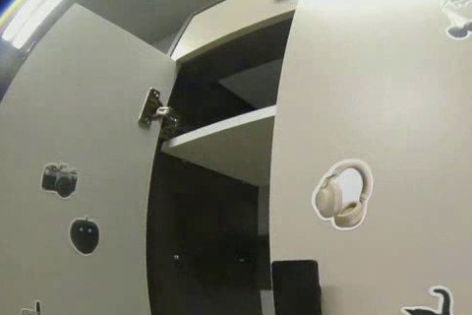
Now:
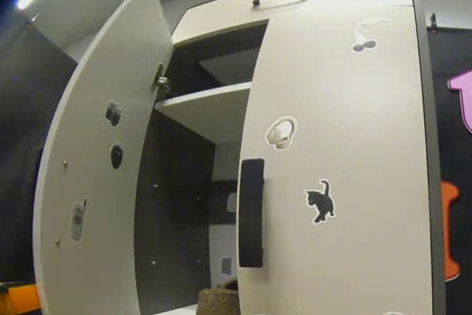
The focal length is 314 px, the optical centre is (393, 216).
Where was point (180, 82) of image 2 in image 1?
[196, 109]
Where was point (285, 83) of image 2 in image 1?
[338, 92]
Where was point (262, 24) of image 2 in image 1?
[288, 17]
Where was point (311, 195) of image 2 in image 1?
[416, 312]
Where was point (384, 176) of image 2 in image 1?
out of view
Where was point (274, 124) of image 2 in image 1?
[332, 175]
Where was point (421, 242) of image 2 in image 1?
out of view
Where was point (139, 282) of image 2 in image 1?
out of view
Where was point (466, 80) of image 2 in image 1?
out of view
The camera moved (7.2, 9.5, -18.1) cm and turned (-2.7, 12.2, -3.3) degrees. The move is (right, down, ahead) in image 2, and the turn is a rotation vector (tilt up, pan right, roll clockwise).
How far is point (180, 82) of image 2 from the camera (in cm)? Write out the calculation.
In image 1: (196, 109)
Lens distortion: too large to triangulate
Depth ~ 50.5 cm
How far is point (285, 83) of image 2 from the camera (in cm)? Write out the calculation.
In image 1: (338, 92)
Lens distortion: too large to triangulate
Depth ~ 41.1 cm
